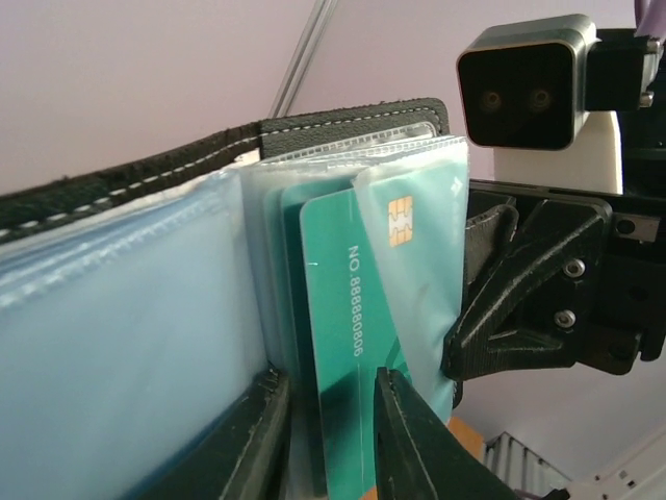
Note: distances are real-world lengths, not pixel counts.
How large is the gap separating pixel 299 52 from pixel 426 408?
0.86 m

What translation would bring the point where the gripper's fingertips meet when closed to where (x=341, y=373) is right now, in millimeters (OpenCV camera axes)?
(2, -6, -7)

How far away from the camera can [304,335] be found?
81 mm

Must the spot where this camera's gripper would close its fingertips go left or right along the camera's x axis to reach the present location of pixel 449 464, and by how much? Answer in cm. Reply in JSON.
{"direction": "right", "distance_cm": 1.6}

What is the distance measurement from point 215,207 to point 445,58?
764mm

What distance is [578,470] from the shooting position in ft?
2.39

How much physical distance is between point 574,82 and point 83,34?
0.57 meters

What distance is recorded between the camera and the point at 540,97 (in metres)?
0.15

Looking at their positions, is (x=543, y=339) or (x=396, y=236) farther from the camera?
(x=543, y=339)

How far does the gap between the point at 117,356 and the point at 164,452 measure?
0.067 feet

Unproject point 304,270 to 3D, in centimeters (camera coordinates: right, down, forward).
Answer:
(-0.5, 0.4, 7.7)

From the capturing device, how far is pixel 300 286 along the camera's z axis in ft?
0.26

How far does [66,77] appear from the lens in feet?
1.68

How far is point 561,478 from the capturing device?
0.72 metres

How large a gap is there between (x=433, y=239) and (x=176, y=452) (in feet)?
0.23

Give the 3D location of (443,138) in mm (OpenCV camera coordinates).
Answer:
(29, -28, 103)

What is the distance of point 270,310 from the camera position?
3.21 inches

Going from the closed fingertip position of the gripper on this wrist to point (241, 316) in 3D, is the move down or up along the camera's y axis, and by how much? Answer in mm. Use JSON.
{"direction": "up", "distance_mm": 20}

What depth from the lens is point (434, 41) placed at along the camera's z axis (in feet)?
2.38

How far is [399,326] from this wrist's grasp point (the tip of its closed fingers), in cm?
2.2

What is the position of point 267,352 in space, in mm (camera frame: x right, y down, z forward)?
(-13, 22, 85)

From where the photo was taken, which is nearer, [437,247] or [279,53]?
[437,247]

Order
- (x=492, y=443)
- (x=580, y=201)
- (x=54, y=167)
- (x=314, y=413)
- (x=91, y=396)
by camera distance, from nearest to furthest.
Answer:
1. (x=91, y=396)
2. (x=314, y=413)
3. (x=580, y=201)
4. (x=54, y=167)
5. (x=492, y=443)

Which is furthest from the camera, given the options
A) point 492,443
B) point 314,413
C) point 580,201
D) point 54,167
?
point 492,443

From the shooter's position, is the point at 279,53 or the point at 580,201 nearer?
the point at 580,201

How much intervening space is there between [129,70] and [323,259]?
624mm

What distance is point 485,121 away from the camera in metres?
0.17
